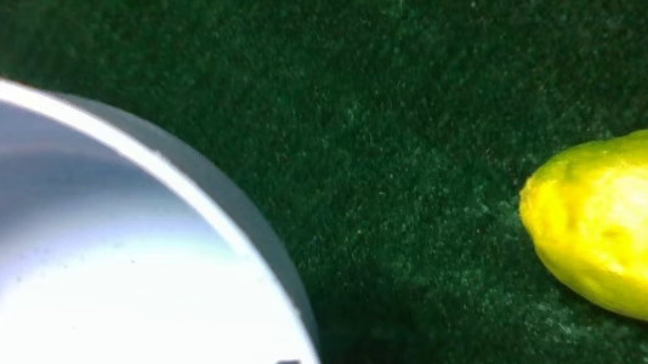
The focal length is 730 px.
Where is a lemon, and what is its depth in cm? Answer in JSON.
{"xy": [601, 204], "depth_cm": 23.4}
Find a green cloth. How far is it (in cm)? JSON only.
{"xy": [380, 85], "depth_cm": 28.5}
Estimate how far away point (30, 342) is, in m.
0.153
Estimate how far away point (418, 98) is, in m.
0.283
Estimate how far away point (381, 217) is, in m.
0.290
